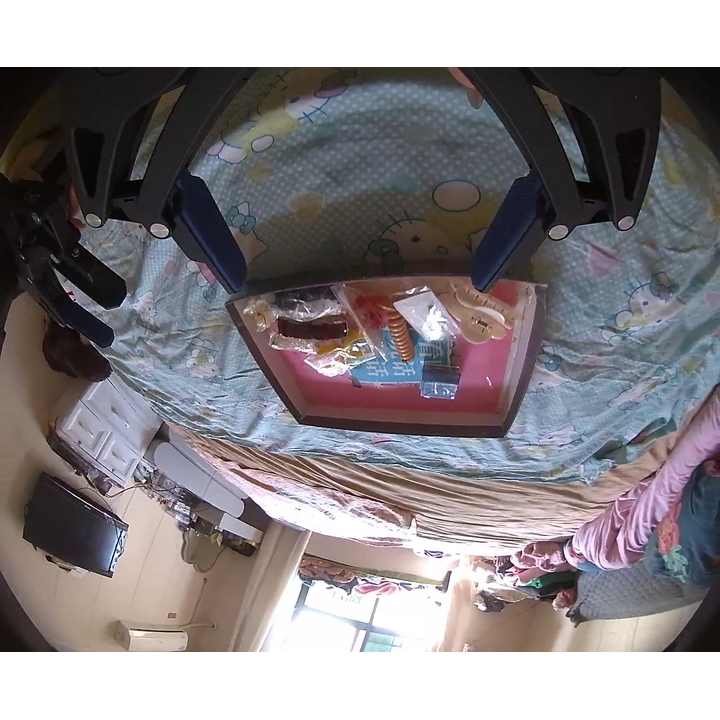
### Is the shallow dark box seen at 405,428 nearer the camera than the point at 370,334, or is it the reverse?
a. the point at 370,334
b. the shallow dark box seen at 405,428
a

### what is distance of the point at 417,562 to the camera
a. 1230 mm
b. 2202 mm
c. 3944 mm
b

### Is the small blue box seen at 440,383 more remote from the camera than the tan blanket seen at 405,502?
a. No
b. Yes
a

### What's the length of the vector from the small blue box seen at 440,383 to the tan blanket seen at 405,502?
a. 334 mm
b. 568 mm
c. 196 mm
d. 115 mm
b

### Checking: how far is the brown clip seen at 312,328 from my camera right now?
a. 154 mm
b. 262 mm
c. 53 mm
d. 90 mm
b

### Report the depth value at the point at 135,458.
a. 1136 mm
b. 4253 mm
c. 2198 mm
a

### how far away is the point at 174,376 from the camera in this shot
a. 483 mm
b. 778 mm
a

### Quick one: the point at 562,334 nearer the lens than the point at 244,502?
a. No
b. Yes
b

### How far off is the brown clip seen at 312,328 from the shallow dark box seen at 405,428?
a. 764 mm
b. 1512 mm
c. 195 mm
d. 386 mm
c

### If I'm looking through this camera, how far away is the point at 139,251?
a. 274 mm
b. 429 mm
a

